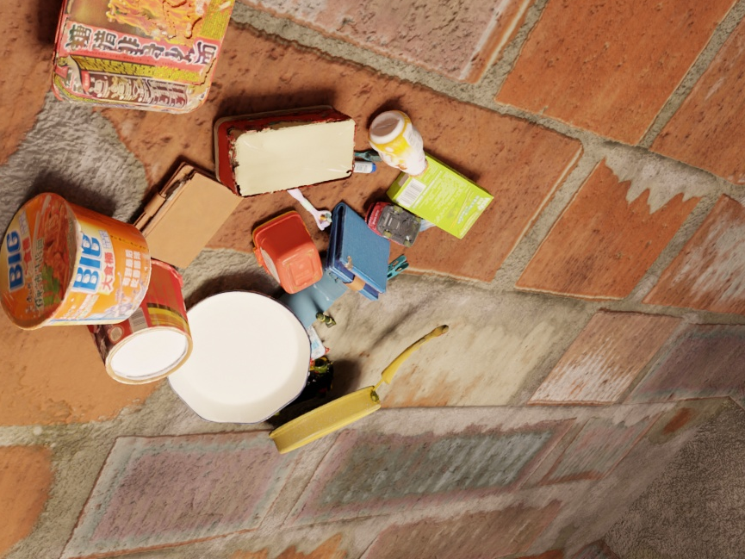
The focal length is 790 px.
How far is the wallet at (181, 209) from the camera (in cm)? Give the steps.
Edges: (214, 179), (151, 257)
Physical size ≈ 12.6 cm
Apparent size = sqrt((214 - 151)^2 + (257 - 179)^2) = 100 px
Distance from the camera = focal length * physical size / apparent size = 790 * 12.6 / 100 = 99.5 cm
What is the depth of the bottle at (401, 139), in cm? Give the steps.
Edges: (379, 114), (419, 175)
Physical size ≈ 10.0 cm
Apparent size = sqrt((419 - 379)^2 + (175 - 114)^2) = 73 px
Distance from the camera = focal length * physical size / apparent size = 790 * 10.0 / 73 = 108.2 cm
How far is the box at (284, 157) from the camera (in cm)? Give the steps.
Edges: (214, 159), (354, 142)
Physical size ≈ 17.3 cm
Apparent size = sqrt((354 - 214)^2 + (159 - 142)^2) = 141 px
Distance from the camera = focal length * physical size / apparent size = 790 * 17.3 / 141 = 96.9 cm
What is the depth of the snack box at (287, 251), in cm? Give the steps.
Edges: (269, 219), (304, 289)
Physical size ≈ 10.8 cm
Apparent size = sqrt((304 - 269)^2 + (289 - 219)^2) = 78 px
Distance from the camera = focal length * physical size / apparent size = 790 * 10.8 / 78 = 109.4 cm
